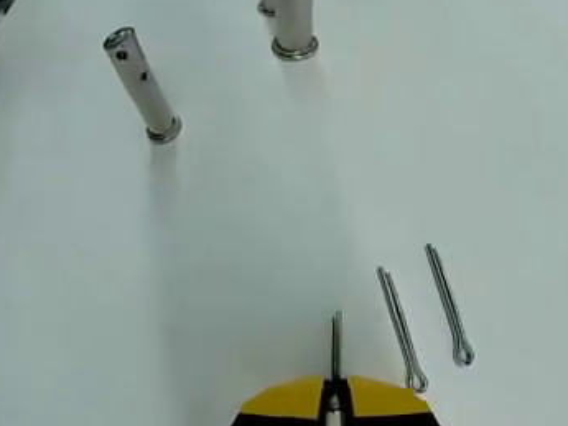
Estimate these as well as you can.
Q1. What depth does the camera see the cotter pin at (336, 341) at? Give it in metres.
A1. 0.125

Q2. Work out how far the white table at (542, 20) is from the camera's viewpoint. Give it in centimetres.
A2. 20.8

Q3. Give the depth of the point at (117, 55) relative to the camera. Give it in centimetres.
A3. 11.3

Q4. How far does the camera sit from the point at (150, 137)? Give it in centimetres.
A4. 16.7

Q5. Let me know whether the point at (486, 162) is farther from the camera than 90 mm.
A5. Yep

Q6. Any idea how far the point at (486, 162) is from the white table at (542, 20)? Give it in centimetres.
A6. 19.9

